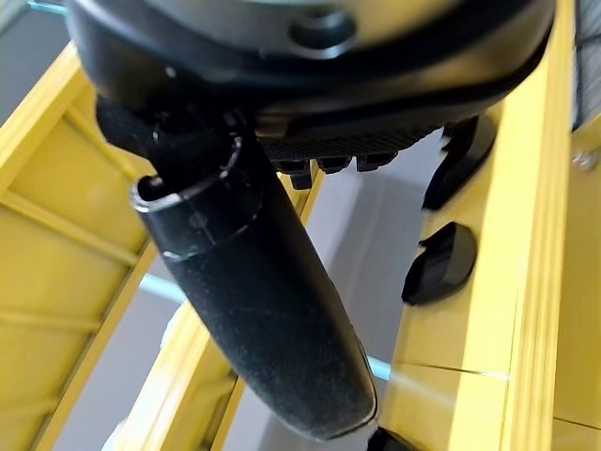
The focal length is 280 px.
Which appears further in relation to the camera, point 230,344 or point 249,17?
point 230,344

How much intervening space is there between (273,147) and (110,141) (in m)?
0.037

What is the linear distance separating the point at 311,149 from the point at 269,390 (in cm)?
7.1

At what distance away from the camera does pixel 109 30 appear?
0.045 meters

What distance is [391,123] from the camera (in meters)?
0.066

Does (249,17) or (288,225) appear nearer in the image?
(249,17)

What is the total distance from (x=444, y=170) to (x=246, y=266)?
0.711 metres

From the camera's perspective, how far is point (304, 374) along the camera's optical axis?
8.3cm

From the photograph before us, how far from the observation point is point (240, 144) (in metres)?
0.060

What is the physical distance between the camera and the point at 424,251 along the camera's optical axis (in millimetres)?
644

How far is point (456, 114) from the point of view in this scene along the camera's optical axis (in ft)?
0.215

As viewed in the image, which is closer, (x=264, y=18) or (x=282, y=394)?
(x=264, y=18)

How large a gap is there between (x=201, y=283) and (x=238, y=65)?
1.90 inches

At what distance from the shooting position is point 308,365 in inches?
3.25

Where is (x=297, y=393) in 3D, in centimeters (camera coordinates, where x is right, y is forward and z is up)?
(-0.1, 8.5, -4.8)

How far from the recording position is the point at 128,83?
51 millimetres

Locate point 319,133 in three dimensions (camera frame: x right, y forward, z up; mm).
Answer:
(5, 67, 24)

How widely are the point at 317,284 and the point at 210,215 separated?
3.4 cm

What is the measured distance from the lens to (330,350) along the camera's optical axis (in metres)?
0.083

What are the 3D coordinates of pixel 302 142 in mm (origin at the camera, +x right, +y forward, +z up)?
(1, 73, 24)
